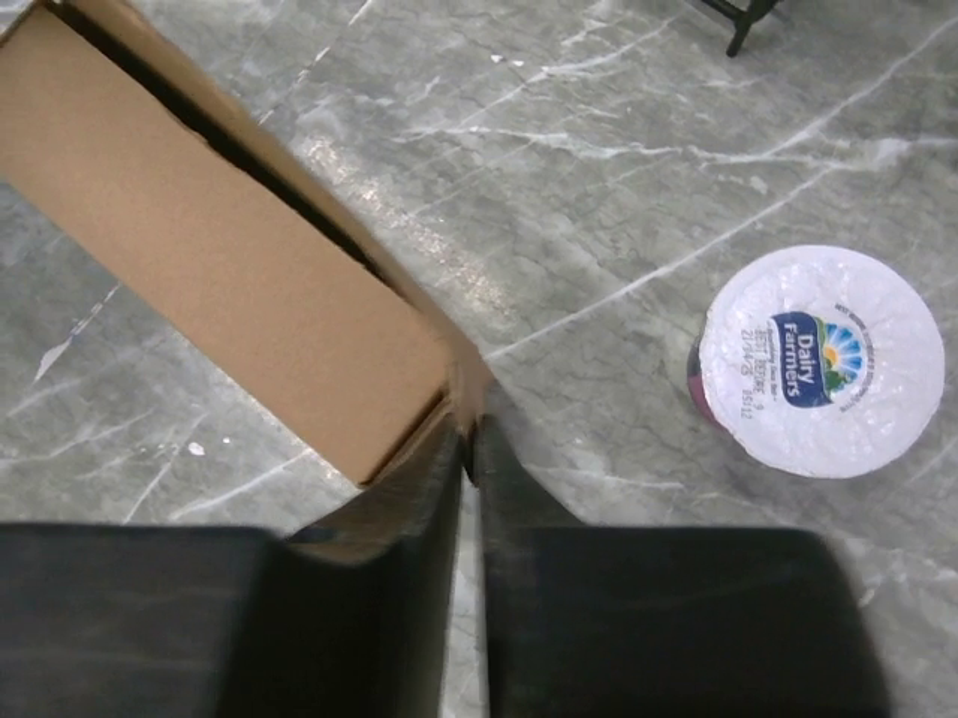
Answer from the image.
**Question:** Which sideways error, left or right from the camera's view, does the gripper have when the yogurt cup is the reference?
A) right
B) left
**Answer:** B

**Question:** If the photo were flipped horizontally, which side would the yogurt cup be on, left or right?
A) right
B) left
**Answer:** B

